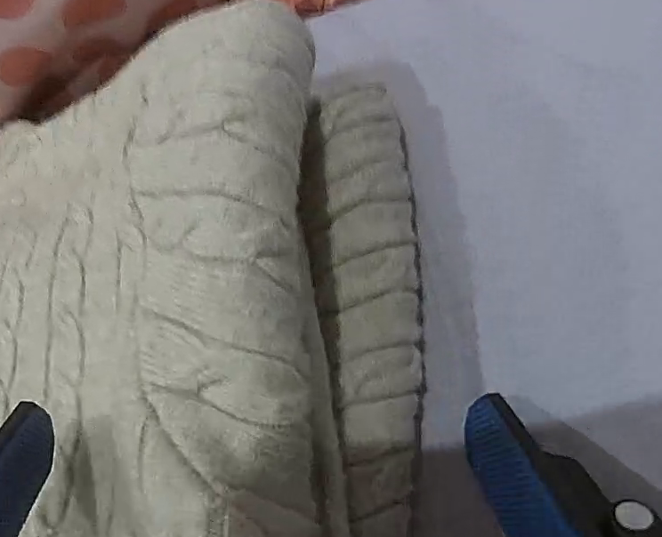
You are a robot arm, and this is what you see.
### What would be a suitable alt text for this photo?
A folded knitted garment lies on a plain sheet between two gripper fingers.

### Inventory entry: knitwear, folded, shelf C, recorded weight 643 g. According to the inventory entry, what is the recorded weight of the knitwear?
643 g

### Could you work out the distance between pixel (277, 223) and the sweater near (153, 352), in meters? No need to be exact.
Estimated: 0.04m.

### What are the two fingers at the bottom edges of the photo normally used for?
Gripping and picking up objects

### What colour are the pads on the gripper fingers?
The pads on the gripper fingers are blue.

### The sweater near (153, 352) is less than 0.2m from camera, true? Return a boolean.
true

